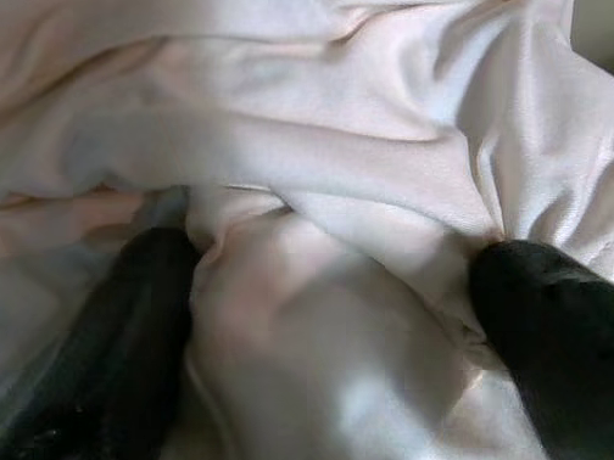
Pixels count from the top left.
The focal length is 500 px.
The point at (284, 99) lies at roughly 86 millimetres from the camera.
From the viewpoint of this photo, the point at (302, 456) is 76 millimetres away.
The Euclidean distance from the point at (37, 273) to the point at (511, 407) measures 93 millimetres.
